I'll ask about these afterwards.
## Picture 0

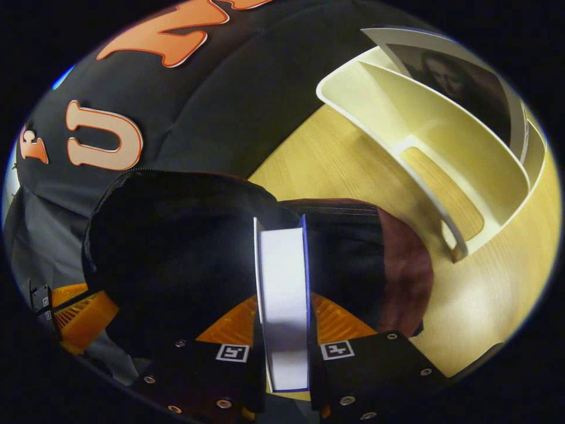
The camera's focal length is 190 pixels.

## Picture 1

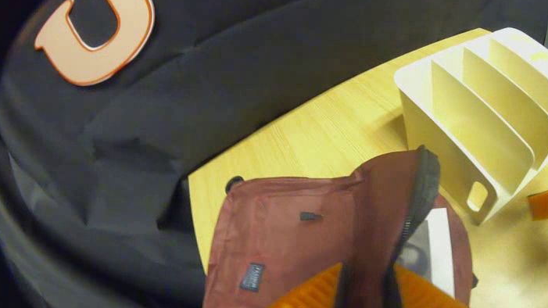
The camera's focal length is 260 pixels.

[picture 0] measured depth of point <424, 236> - 20.4 centimetres
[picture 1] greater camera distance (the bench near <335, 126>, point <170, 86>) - the bench near <335, 126>
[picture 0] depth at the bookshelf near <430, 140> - 20.8 centimetres
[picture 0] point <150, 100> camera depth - 26.6 centimetres
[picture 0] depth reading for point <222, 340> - 7.2 centimetres
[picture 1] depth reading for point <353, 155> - 48.8 centimetres
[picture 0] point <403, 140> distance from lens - 24.0 centimetres
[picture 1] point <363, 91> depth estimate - 58.6 centimetres
